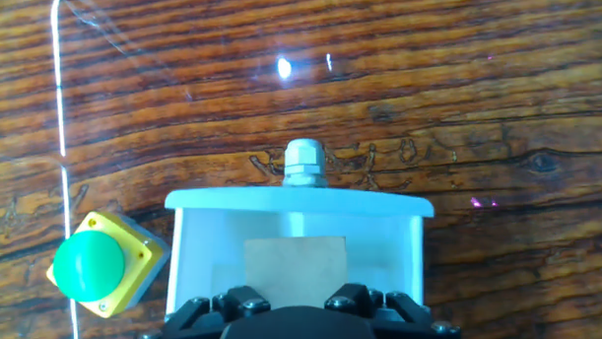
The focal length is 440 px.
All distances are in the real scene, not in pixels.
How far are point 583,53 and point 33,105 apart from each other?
0.60 metres

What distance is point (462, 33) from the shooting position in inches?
19.11

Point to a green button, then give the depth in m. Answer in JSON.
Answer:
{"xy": [97, 265], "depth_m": 0.375}

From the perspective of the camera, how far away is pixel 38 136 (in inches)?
19.02

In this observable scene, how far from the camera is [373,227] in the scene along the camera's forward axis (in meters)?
0.32

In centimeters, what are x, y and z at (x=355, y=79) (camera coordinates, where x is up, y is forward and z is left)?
(9.8, 48.2, -5.9)

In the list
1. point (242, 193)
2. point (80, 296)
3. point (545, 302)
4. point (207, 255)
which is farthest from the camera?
point (545, 302)

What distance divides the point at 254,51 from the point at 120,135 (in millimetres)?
170

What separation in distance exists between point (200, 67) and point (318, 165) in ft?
0.81

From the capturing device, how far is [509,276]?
1.479 ft

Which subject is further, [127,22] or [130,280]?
[127,22]

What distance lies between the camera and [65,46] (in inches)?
19.52

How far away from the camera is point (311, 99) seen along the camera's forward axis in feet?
1.58

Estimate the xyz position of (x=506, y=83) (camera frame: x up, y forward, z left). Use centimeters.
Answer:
(9.2, 47.7, -22.1)

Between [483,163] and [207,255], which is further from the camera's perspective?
[483,163]

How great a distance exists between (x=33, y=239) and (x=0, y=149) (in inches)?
4.14

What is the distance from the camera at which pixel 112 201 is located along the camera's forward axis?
0.47 meters

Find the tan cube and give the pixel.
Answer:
[295,262]

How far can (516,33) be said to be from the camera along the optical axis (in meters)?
0.48
